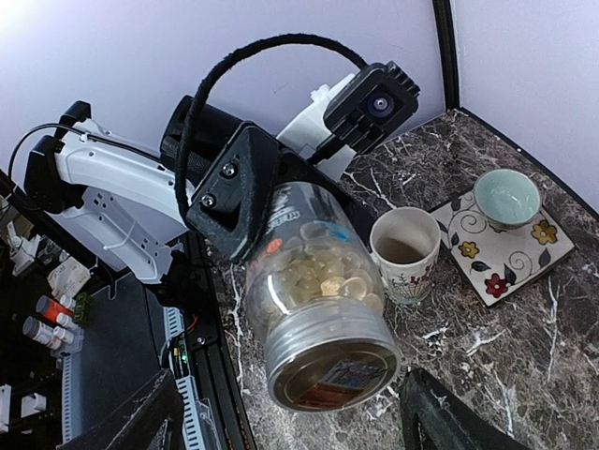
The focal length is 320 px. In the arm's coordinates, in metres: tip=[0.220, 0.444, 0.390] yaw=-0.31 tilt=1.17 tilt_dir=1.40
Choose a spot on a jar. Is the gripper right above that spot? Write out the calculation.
Jar: pixel (317, 320)
Spot straight below the gripper: (291, 388)
Offset right in the picture ≈ 0.015 m
Offset up in the picture ≈ 0.012 m
Picture right, in the arm's axes = (cos(yaw), sin(yaw)) = (cos(-0.31), sin(-0.31)) = (0.952, -0.305)
Picture up, in the arm's axes = (-sin(yaw), cos(yaw)) = (0.305, 0.952)
Move = offset right × picture right + offset up × picture up = 0.015 × (0.952, -0.305) + 0.012 × (0.305, 0.952) = (0.018, 0.007) m
Target = tip + move = (0.220, 0.444) + (0.018, 0.007) = (0.238, 0.451) m
Length of the move = √(0.018² + 0.007²) = 0.019 m
Lined up (within 0.02 m)? 0.019 < 0.02, so yes
